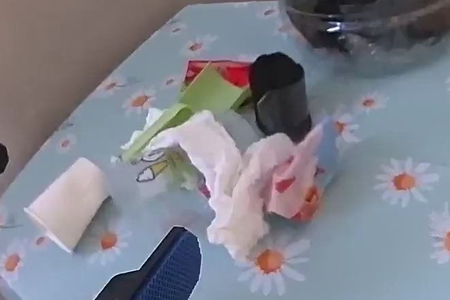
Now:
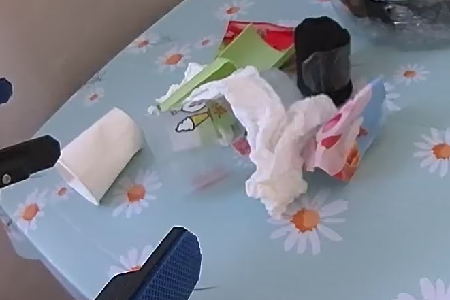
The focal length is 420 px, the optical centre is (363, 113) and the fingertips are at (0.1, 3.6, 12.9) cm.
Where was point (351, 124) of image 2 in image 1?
[305, 164]
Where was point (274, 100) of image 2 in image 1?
[229, 144]
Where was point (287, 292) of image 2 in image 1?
out of view
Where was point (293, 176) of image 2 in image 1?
[253, 219]
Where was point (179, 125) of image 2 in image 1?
[139, 175]
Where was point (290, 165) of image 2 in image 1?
[249, 209]
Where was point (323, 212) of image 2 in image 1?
[286, 252]
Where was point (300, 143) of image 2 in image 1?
[258, 185]
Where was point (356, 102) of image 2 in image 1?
[307, 142]
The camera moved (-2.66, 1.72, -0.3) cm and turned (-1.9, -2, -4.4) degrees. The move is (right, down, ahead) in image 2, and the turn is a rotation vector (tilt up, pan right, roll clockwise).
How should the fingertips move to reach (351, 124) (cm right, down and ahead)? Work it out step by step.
In image 1: (305, 164)
Lens distortion: small
Without the rotation = (305, 164) rotated by (1.9, 2, 4.4) degrees = (317, 146)
Disparity in x = 317 - 351 = -34 px
Pixels from centre = 317 - 363 = -46 px
Depth = (focal length × move right - pixels from centre × move ahead) / disparity = (420 × (-2.66) - (-46) × (-0.3)) / (-34) = (-1117.2 - 13.8) / (-34) = -1131 / (-34) = 33.3 cm
Right of the camera = (x - centre x) × depth / focal length = (351 - 363) × 33.3 / 420 = -1.0 cm
Down from the camera = (y - centre y) × depth / focal length = (124 - 113) × 33.3 / 420 = 0.9 cm
From the fingertips = (right, down, depth) - fingertips = (-1.0, 0.9, 33.3) - (0.1, 3.6, 12.9) = (-1.1, -2.7, 20.4) cm
Between the fingers? no
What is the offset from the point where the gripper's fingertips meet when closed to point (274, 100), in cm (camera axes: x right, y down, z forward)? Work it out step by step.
In image 1: (229, 144)
Lens distortion: too large to triangulate
Depth by eye ≈ 34.7 cm
Right of the camera = (x - centre x) × depth / focal length = (274 - 363) × 34.7 / 420 = -7.4 cm
Down from the camera = (y - centre y) × depth / focal length = (100 - 113) × 34.7 / 420 = -1.1 cm
From the fingertips = (right, down, depth) - fingertips = (-7.4, -1.1, 34.7) - (0.1, 3.6, 12.9) = (-7.5, -4.7, 21.8) cm
Between the fingers? no
